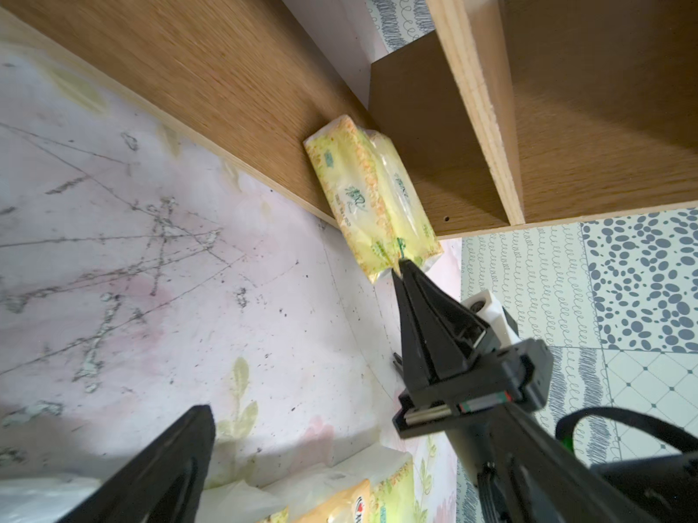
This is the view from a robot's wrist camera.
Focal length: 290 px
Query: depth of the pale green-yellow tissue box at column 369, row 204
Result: The pale green-yellow tissue box at column 369, row 204 sits about 22.8 cm away.
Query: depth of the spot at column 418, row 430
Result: The spot at column 418, row 430 sits about 19.9 cm away.
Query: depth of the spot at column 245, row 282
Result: The spot at column 245, row 282 sits about 22.1 cm away.
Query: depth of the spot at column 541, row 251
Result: The spot at column 541, row 251 sits about 72.8 cm away.
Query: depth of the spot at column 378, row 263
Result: The spot at column 378, row 263 sits about 22.6 cm away.
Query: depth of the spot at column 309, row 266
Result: The spot at column 309, row 266 sits about 27.9 cm away.
